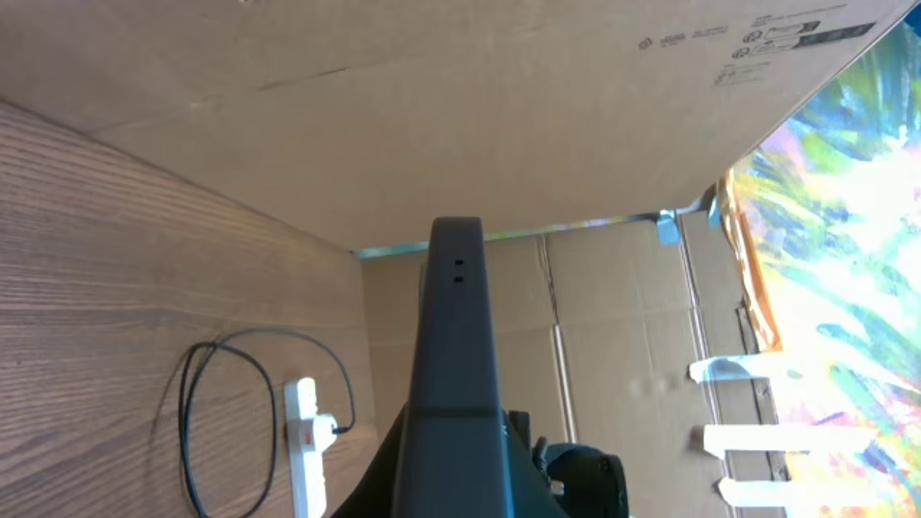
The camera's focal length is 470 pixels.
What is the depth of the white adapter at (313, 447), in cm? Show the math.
True size ~ 6.0 cm
Edge pixels: (288, 449), (328, 446)
Size in pixels = sqrt((328 - 288)**2 + (449 - 446)**2) = 40 px
Distance = focal length * true size / size in pixels = 470 * 6.0 / 40 = 70.5 cm
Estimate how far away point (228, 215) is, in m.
0.62
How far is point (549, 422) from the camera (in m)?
1.02
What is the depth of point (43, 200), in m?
0.38
